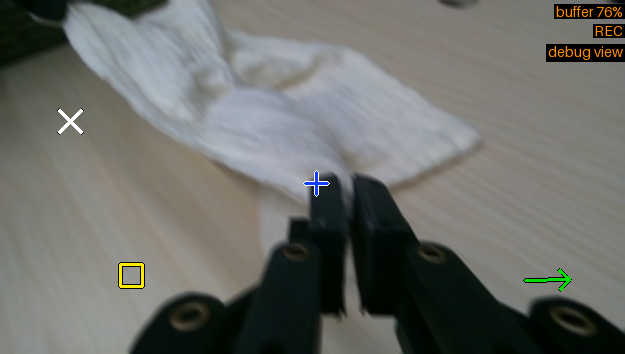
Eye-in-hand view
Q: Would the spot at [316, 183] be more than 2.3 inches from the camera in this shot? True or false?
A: true
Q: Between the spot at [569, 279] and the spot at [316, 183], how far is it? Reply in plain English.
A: About 6.2 inches, straight-line.
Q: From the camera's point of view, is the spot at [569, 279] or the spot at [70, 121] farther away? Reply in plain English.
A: My answer is the spot at [70, 121].
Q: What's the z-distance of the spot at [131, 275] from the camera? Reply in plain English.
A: The depth is 7.2 inches.
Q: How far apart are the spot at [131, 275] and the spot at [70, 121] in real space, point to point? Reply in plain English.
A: About 6.4 inches, straight-line.
